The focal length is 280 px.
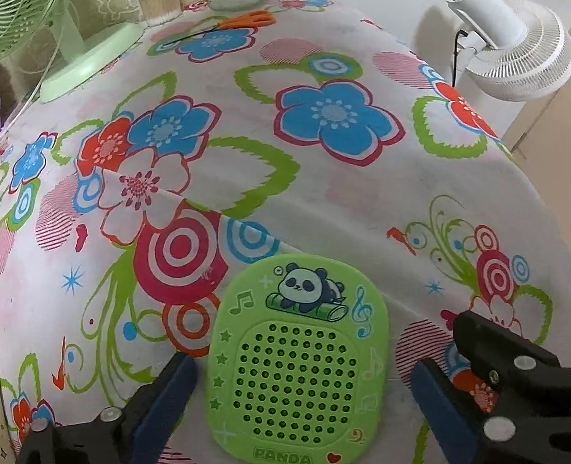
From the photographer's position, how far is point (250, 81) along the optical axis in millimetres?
193

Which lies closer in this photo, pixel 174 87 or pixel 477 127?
pixel 477 127

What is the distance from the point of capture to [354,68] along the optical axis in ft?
0.66

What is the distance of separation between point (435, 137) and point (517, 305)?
0.378 ft

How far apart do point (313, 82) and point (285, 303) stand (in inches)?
6.37

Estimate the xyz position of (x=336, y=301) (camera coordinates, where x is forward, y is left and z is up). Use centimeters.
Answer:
(11.1, -2.1, -2.8)

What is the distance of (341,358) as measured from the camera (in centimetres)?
10.2

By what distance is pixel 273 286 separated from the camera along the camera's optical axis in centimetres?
11.5

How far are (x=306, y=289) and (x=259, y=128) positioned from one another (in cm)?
10.6

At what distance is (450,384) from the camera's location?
0.228ft

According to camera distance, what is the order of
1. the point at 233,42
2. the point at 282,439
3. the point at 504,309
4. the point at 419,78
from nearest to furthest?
the point at 282,439
the point at 504,309
the point at 419,78
the point at 233,42

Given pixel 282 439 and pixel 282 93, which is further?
pixel 282 93

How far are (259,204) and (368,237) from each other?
0.183 feet

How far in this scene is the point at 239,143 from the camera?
0.16 metres

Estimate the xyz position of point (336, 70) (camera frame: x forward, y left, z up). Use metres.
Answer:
(0.197, -0.037, 0.130)

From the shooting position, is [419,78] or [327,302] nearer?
[327,302]

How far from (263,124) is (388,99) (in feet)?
0.30

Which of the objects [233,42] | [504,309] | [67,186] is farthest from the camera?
[233,42]

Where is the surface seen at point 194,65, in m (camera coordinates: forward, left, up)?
(0.216, 0.083, 0.154)

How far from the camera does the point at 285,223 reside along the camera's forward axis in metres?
0.14

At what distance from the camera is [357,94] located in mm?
181

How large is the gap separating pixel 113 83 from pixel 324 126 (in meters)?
0.23

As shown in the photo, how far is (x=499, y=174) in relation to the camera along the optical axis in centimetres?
14.8
